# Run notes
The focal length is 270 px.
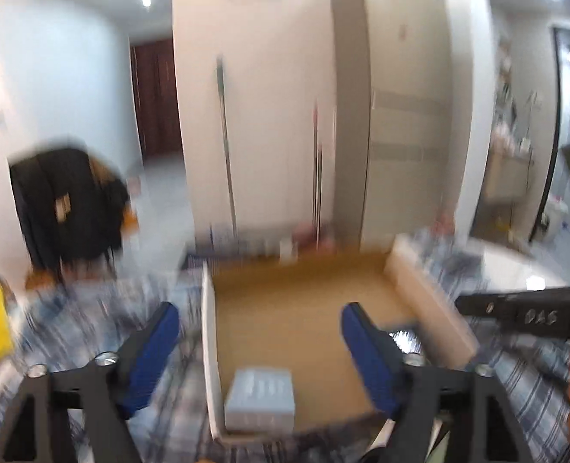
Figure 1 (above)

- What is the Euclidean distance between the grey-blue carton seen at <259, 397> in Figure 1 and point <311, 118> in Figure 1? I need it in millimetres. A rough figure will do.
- Looks like 1573mm.
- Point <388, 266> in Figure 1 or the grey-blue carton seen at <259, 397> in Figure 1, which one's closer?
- The closer one is the grey-blue carton seen at <259, 397> in Figure 1.
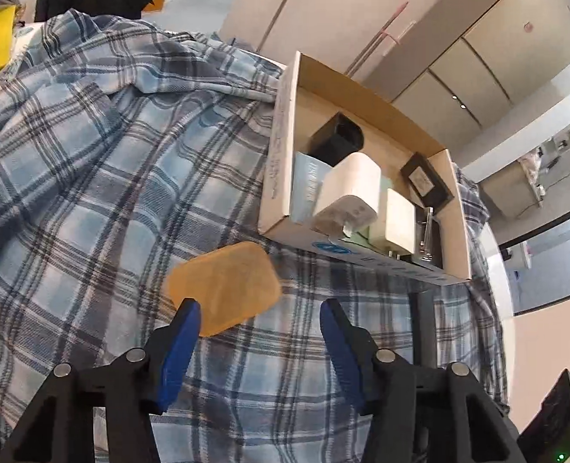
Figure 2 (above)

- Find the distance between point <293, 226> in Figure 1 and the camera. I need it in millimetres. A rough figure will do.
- Roughly 1826mm.
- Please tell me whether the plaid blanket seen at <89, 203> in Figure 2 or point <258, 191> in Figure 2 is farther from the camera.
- The farther one is point <258, 191> in Figure 2.
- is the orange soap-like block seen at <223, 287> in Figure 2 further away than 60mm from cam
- yes
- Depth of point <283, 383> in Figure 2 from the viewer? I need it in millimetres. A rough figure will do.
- 152mm.
